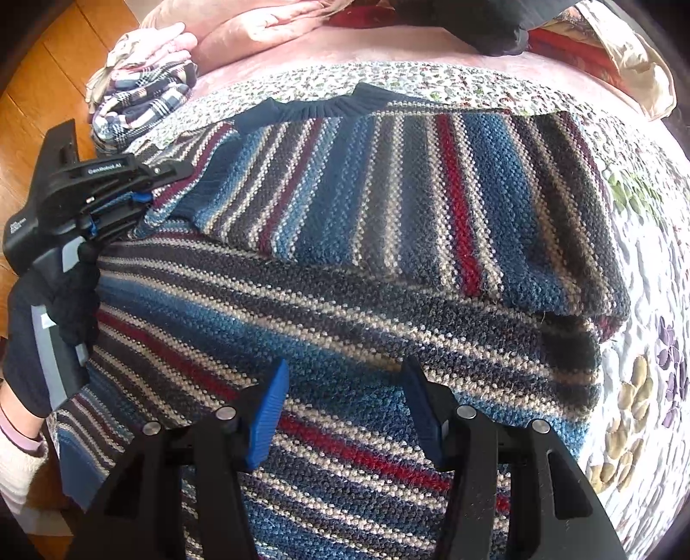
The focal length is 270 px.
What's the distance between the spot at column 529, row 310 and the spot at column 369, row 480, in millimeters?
Estimated: 114 millimeters.
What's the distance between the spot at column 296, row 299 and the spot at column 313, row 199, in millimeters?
Estimated: 69 millimeters.
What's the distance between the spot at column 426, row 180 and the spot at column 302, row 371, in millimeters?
Estimated: 134 millimeters.
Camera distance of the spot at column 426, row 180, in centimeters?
The depth is 14.9 centimeters.
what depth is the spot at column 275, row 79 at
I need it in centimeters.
The spot at column 275, row 79 sits about 31.6 centimeters away.
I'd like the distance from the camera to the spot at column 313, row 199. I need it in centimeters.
16.7 centimeters, roughly.
